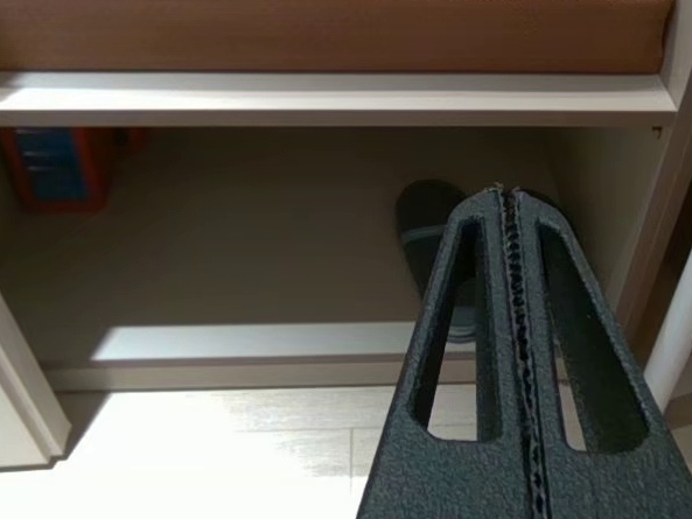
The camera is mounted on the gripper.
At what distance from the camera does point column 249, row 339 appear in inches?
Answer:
37.2
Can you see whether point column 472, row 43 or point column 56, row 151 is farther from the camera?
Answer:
point column 56, row 151
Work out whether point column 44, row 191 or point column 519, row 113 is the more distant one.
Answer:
point column 44, row 191
